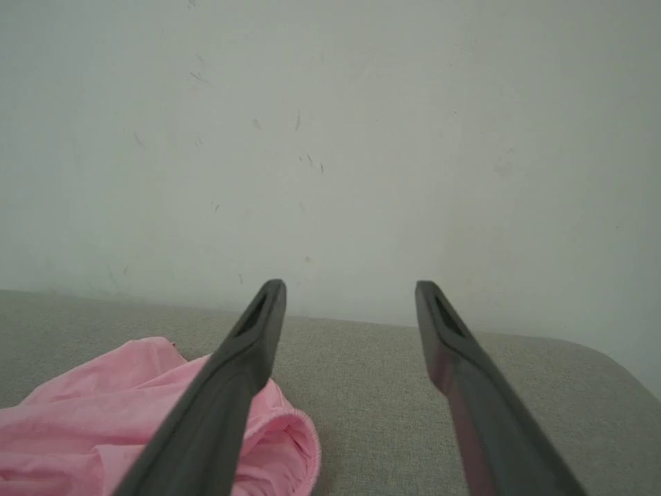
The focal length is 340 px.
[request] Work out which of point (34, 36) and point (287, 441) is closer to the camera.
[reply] point (287, 441)
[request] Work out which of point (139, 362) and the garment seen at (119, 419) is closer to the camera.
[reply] the garment seen at (119, 419)
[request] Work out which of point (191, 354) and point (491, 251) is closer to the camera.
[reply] point (191, 354)
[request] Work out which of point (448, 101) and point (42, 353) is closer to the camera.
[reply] point (42, 353)
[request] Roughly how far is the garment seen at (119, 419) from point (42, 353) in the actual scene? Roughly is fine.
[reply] 20 cm
